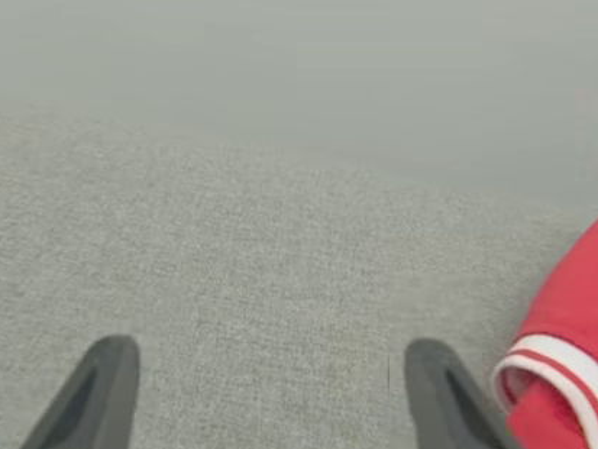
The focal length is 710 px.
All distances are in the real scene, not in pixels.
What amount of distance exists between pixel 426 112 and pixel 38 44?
374mm

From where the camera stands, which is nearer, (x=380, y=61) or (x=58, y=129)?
(x=58, y=129)

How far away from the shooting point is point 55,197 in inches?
11.63

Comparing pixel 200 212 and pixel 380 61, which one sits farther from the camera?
pixel 380 61

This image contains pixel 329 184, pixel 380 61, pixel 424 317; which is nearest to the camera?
pixel 424 317

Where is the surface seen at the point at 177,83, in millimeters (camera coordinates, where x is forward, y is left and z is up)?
(697, 116, 134)

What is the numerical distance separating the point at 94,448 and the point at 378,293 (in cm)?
19.3

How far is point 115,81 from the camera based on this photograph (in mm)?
704

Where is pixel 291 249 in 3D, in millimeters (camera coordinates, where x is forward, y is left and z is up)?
(285, 3, -10)

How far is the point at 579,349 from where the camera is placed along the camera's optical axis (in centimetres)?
18.7

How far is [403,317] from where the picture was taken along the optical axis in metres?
0.253

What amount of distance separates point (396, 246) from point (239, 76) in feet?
1.392

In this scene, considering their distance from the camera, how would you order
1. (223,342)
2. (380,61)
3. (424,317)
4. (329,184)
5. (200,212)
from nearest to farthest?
(223,342), (424,317), (200,212), (329,184), (380,61)

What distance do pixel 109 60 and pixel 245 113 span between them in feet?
0.451

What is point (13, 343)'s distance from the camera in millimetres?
211

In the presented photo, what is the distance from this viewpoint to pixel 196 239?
0.280 meters

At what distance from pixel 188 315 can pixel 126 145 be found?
146mm

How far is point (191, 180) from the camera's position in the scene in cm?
33.0

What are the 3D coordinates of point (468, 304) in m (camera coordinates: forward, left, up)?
(0.269, -0.064, -0.031)

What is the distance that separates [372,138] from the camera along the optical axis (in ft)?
2.290

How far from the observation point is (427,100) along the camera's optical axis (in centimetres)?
67.4

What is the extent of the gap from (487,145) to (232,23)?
10.30 inches
